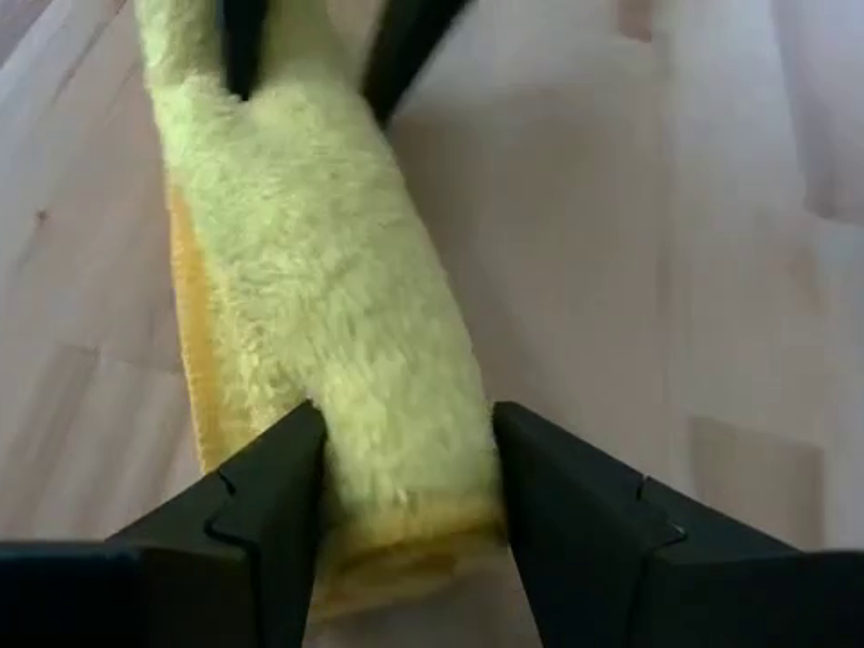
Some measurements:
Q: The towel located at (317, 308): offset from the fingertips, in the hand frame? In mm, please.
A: left 19 millimeters, then up 23 millimeters, then forward 4 millimeters
